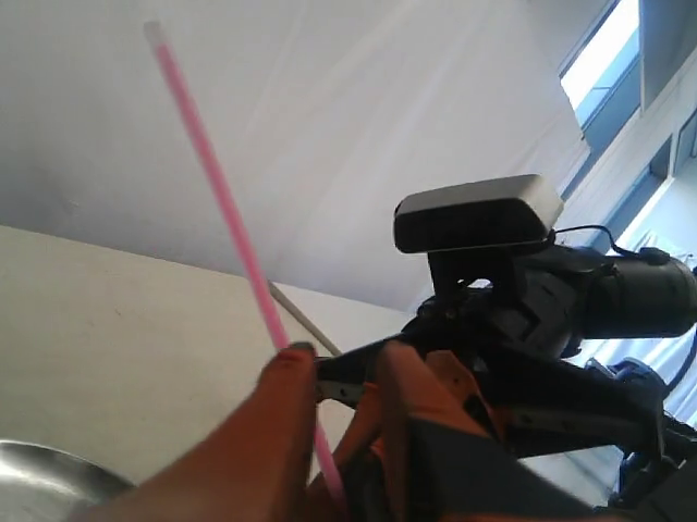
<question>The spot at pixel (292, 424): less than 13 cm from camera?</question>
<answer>yes</answer>
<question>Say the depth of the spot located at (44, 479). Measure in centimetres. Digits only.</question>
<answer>40.1</answer>
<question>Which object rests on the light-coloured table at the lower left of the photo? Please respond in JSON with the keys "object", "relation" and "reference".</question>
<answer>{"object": "shiny metal object with a curved rim", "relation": "on", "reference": "light-coloured table"}</answer>
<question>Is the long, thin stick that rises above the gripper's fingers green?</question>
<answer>No, it is pink.</answer>
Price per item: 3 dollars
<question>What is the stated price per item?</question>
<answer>The stated price per item is 3 dollars.</answer>
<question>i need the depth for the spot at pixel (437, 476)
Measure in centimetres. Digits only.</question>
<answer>7.3</answer>
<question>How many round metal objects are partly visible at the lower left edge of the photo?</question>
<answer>There is one round metal object.</answer>
